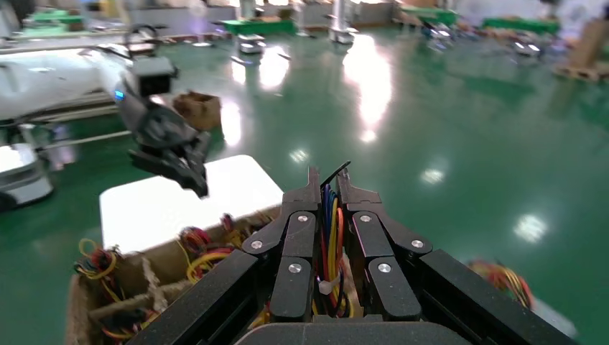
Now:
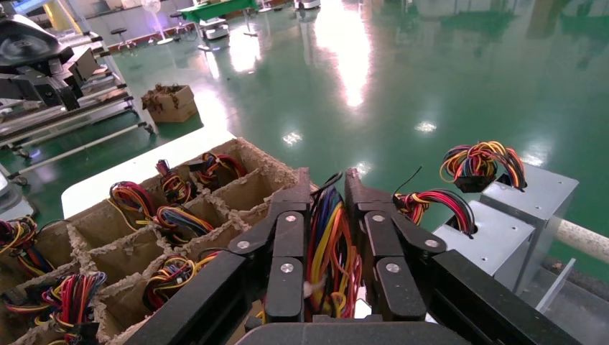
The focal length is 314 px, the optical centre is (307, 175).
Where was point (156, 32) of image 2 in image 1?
[194, 34]
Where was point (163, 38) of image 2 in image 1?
[199, 41]
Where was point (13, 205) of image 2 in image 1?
[34, 181]
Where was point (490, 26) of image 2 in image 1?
[510, 95]
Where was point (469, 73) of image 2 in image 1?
[484, 137]
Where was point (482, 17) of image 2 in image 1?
[504, 84]
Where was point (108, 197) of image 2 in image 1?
[176, 237]
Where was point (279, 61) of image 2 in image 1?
[305, 87]
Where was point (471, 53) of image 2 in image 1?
[489, 118]
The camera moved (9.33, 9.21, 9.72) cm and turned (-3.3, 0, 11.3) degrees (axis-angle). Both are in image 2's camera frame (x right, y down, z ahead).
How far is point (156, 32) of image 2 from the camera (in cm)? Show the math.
Same point in image 1: (194, 34)
Lens distortion: small
With the camera's turn undone = (194, 34) rotated by (3.3, 0, -11.3) degrees = (163, 38)
Shift in x = 163 - 156 = 7 px, too small to triangulate
Depth by eye: about 651.8 cm
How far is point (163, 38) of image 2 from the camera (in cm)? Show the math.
Same point in image 1: (199, 41)
Lens distortion: small
With the camera's turn undone = (199, 41) rotated by (3.3, 0, -11.3) degrees = (170, 44)
Shift in x = 170 - 163 = 7 px, too small to triangulate
Depth by eye: about 632.6 cm
